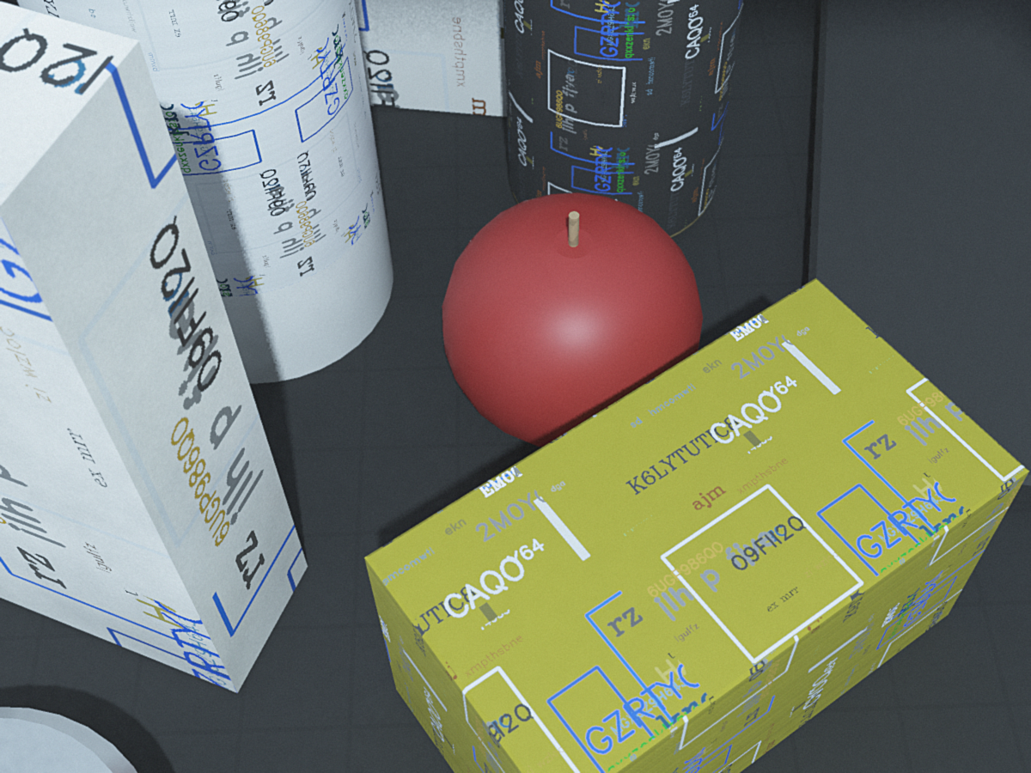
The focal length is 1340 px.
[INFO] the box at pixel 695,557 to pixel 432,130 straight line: 219 millimetres
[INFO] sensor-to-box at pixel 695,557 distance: 271 millimetres
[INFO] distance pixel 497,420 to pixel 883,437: 102 millimetres
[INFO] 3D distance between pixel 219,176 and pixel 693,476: 132 millimetres
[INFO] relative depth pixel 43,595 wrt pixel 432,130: -113 millimetres
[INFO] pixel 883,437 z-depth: 286 millimetres
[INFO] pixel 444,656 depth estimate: 260 millimetres
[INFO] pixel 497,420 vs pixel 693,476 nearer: pixel 693,476
